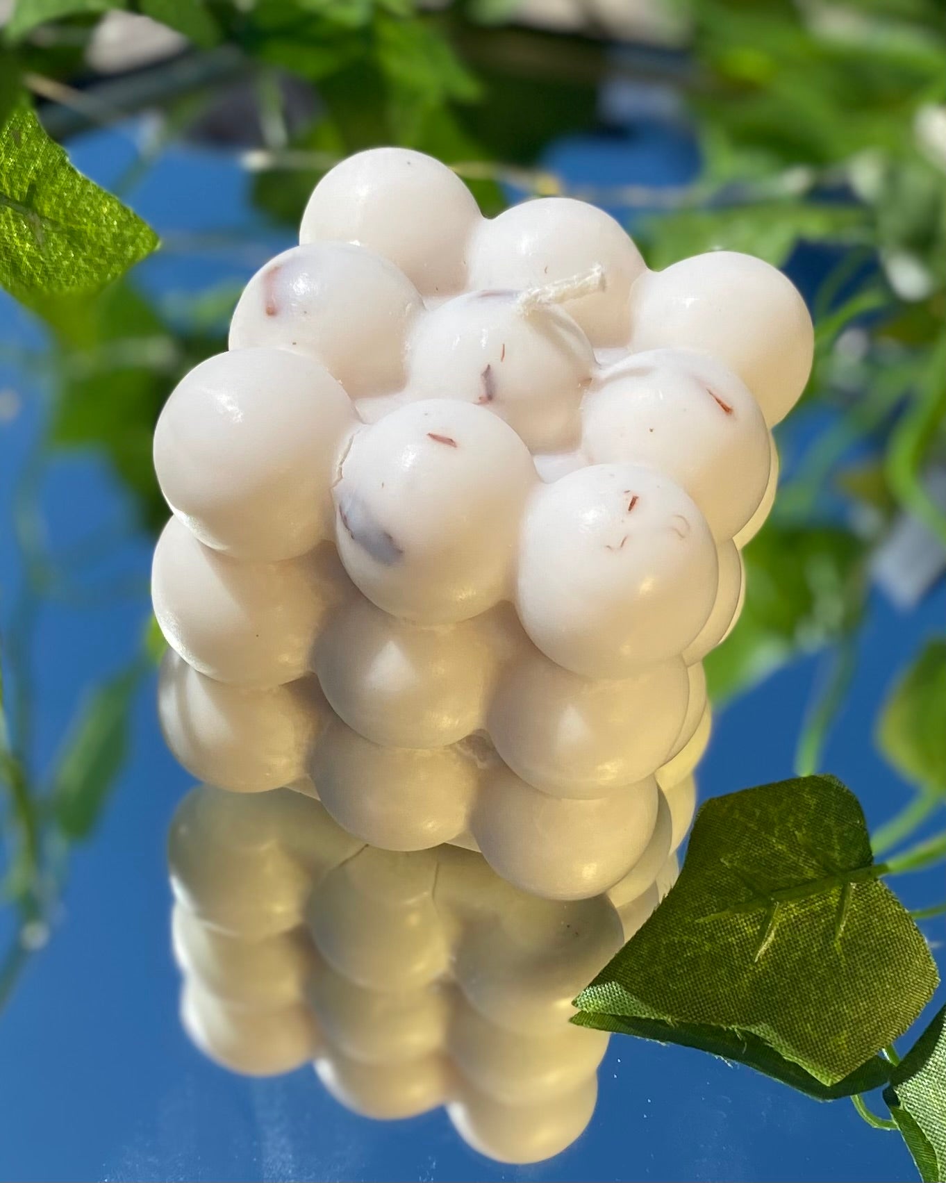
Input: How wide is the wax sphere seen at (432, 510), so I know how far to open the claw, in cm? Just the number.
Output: 2.4
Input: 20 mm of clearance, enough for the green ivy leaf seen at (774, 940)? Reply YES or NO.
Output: NO
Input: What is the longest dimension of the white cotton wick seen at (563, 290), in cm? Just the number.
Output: 1.1
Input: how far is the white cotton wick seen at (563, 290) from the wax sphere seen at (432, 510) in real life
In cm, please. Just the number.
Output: 3.5
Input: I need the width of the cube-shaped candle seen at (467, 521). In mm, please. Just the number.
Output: 69
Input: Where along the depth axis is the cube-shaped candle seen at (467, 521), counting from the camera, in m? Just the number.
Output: 0.233
